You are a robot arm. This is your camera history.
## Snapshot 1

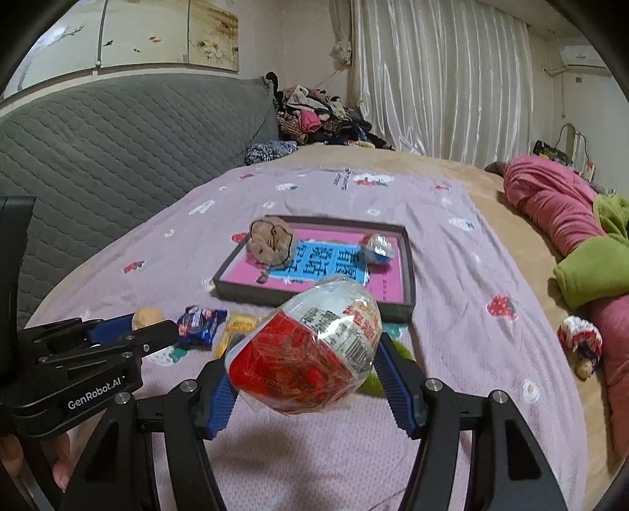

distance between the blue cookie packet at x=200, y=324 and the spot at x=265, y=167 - 0.92 meters
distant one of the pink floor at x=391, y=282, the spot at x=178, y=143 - the spot at x=178, y=143
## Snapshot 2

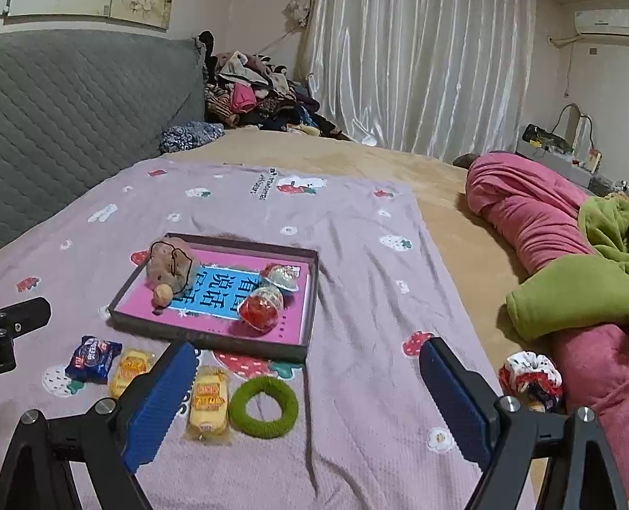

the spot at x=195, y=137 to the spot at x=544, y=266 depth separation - 0.74 meters
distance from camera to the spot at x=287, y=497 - 0.22 meters
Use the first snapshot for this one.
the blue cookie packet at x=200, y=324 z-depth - 0.29 meters
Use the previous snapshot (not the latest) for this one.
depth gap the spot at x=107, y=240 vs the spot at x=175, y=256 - 0.08 meters
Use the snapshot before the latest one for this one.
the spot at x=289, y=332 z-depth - 0.09 meters
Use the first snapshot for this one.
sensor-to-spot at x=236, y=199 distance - 0.67 meters
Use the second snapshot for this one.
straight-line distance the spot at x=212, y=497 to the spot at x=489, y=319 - 0.52 meters
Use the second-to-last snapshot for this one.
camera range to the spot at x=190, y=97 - 0.76 meters
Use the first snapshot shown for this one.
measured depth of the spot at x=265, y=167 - 1.02 meters
